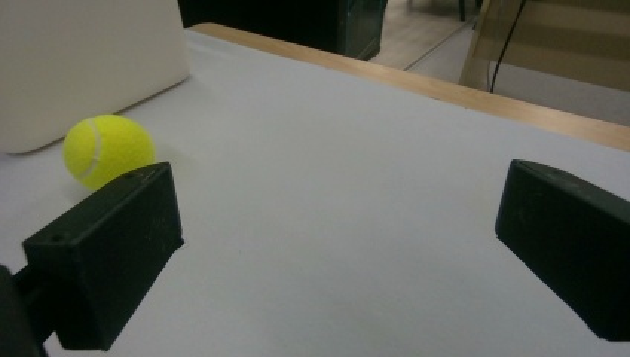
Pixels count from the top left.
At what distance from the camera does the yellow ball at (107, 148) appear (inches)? Depth: 9.7 in.
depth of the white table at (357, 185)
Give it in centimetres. 28.9 cm or so.
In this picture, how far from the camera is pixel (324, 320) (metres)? Pixel (324, 320) sits about 0.198 m away.
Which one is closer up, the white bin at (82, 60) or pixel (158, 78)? I'd say the white bin at (82, 60).
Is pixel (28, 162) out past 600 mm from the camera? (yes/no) No
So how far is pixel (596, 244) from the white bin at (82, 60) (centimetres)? Best guess: 41.6 cm.
